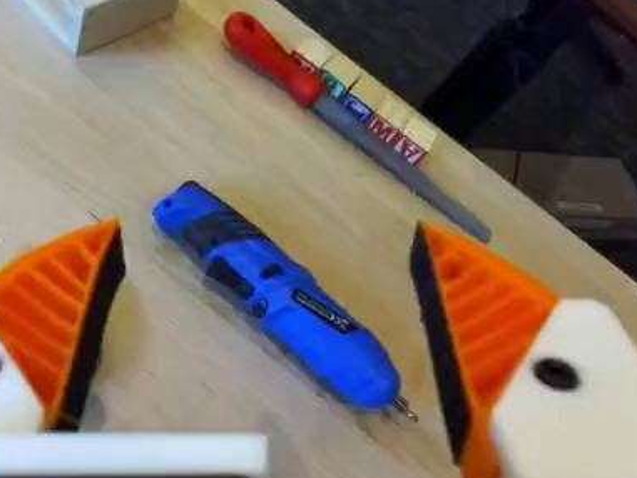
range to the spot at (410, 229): 54.2 centimetres.
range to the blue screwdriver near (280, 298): 40.4 centimetres.
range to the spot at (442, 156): 60.5 centimetres.
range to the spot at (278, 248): 42.7 centimetres.
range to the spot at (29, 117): 42.3 centimetres.
